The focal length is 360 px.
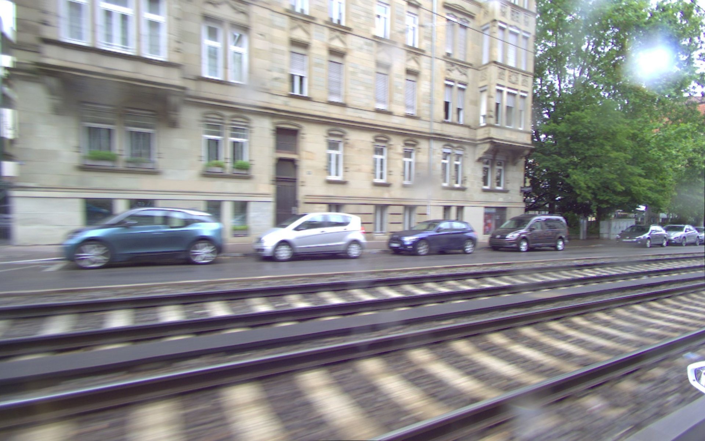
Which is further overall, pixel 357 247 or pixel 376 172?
pixel 376 172

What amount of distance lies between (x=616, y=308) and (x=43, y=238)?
1599 centimetres

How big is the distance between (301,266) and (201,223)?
3.22m

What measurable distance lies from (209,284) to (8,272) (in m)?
5.26

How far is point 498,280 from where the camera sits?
872 centimetres

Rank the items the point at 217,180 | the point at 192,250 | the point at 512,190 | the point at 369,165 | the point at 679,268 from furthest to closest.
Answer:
the point at 512,190 → the point at 369,165 → the point at 217,180 → the point at 679,268 → the point at 192,250

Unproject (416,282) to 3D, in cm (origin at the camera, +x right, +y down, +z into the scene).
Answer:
(137, 126, 807)

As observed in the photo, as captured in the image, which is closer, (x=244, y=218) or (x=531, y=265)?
(x=531, y=265)

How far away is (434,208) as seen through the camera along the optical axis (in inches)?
814

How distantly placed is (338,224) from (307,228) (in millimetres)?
1160

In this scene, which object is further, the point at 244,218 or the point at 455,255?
the point at 244,218

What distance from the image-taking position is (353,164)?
18.0m

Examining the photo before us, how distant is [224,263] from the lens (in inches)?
410

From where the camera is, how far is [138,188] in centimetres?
1332

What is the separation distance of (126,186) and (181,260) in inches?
175

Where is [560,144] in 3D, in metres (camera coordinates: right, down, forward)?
(14.90, -5.45, 26.21)

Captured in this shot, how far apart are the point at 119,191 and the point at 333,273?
383 inches

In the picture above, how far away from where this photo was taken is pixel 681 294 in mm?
7944

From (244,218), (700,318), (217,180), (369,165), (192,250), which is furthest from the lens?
(369,165)

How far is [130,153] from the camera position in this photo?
13274 millimetres

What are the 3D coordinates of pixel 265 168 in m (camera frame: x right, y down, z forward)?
(-3.90, -2.28, 15.72)

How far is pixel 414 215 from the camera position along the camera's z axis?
20187mm

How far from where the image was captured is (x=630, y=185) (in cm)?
2185
